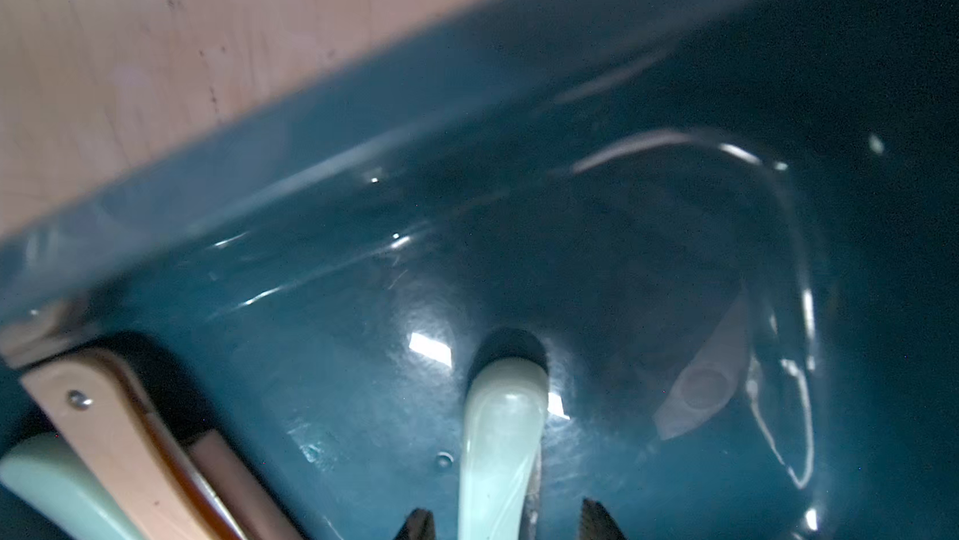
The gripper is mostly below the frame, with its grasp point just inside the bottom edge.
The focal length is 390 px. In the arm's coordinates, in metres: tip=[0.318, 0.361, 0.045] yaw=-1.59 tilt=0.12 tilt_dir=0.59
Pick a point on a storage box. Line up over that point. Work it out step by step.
Storage box: pixel (385, 172)
Where the gripper would land: (515, 492)
Error right in the picture ≈ -0.032 m
Error up in the picture ≈ 0.077 m
Picture right, in the arm's axes = (cos(yaw), sin(yaw)) = (cos(-1.59), sin(-1.59)) = (-0.019, -1.000)
Picture up, in the arm's axes = (-sin(yaw), cos(yaw)) = (1.000, -0.019)
Move = error right × picture right + error up × picture up = -0.032 × (-0.019, -1.000) + 0.077 × (1.000, -0.019) = (0.078, 0.031) m
Goal = tip + move = (0.318, 0.361) + (0.078, 0.031) = (0.396, 0.392) m
Distance to move = √(0.078² + 0.031²) = 0.084 m
Lined up to begin with (within 0.02 m)? 0.084 ≥ 0.02, so no
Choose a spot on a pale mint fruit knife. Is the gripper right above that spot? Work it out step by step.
Pale mint fruit knife: pixel (498, 488)
Where the gripper would land: (515, 492)
Error right in the picture ≈ -0.005 m
Error up in the picture ≈ 0.001 m
Picture right, in the arm's axes = (cos(yaw), sin(yaw)) = (cos(-1.59), sin(-1.59)) = (-0.019, -1.000)
Picture up, in the arm's axes = (-sin(yaw), cos(yaw)) = (1.000, -0.019)
Move = error right × picture right + error up × picture up = -0.005 × (-0.019, -1.000) + 0.001 × (1.000, -0.019) = (0.001, 0.005) m
Goal = tip + move = (0.318, 0.361) + (0.001, 0.005) = (0.319, 0.366) m
Distance to move = √(0.001² + 0.005²) = 0.005 m
Lined up (within 0.02 m)? 0.005 < 0.02, so yes
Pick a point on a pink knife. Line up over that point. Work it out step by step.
Pink knife: pixel (164, 501)
Where the gripper would land: (515, 492)
Error right in the picture ≈ -0.097 m
Error up in the picture ≈ -0.002 m
Picture right, in the arm's axes = (cos(yaw), sin(yaw)) = (cos(-1.59), sin(-1.59)) = (-0.019, -1.000)
Picture up, in the arm's axes = (-sin(yaw), cos(yaw)) = (1.000, -0.019)
Move = error right × picture right + error up × picture up = -0.097 × (-0.019, -1.000) + (-0.002) × (1.000, -0.019) = (0.000, 0.097) m
Goal = tip + move = (0.318, 0.361) + (0.000, 0.097) = (0.318, 0.458) m
Distance to move = √(0.000² + 0.097²) = 0.097 m
Lined up to begin with (within 0.02 m)? 0.097 ≥ 0.02, so no
